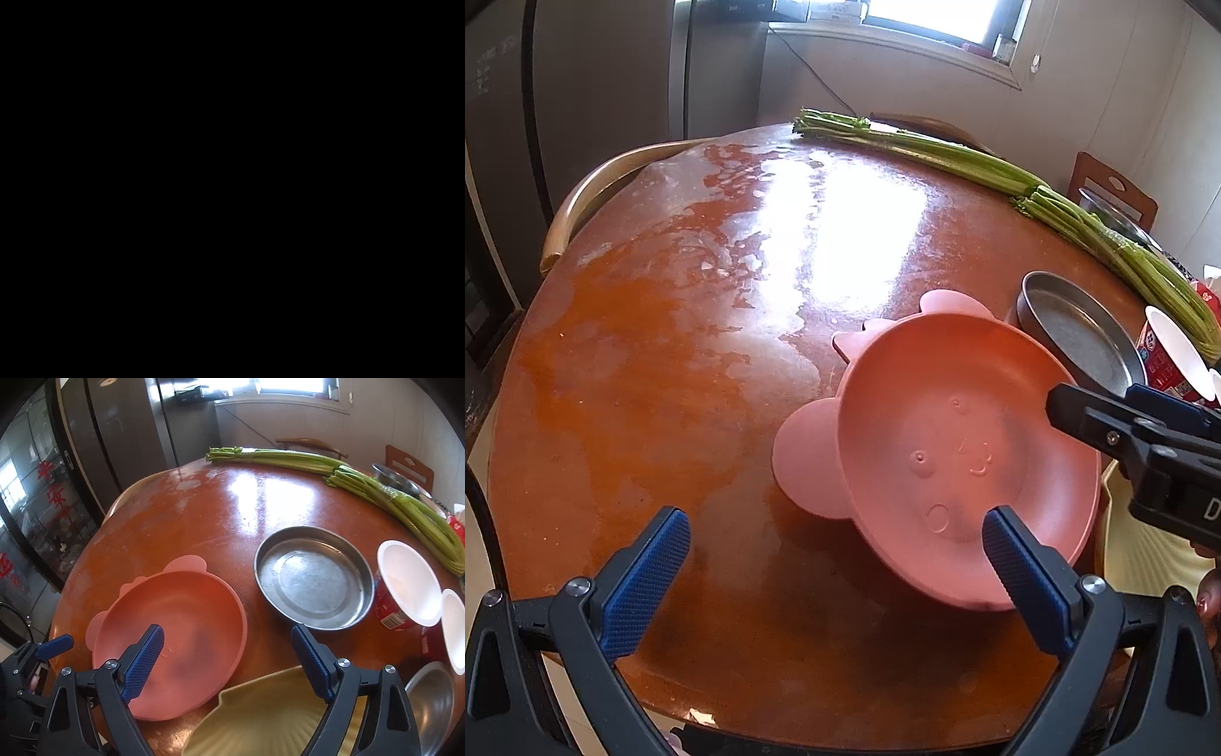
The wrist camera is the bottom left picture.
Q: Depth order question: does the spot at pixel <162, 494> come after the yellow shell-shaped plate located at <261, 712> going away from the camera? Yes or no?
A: yes
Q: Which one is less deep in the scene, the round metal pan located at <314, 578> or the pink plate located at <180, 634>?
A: the pink plate
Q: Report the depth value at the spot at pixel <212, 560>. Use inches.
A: approximately 9 in
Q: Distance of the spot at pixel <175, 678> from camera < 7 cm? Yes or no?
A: no
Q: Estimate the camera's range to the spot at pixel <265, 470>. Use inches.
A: approximately 15 in
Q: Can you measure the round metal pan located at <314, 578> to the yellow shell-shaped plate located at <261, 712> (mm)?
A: approximately 146 mm
